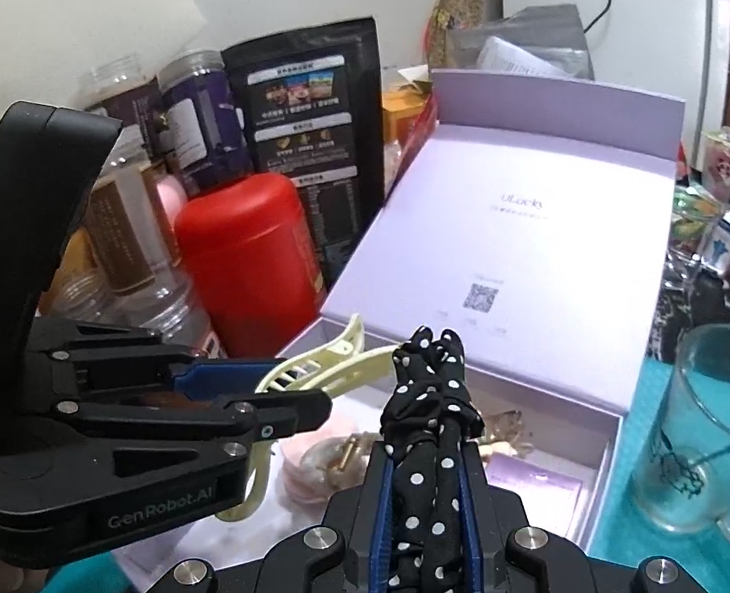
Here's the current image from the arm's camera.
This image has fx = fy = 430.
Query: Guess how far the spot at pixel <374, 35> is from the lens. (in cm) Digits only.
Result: 32.3
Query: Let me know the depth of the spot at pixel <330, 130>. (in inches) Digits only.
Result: 13.9
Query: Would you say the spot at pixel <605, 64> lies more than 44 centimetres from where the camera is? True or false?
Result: true
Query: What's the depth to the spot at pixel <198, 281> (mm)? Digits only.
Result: 297
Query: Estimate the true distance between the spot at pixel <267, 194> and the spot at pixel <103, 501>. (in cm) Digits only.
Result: 24.2
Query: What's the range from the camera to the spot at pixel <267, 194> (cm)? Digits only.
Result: 29.0
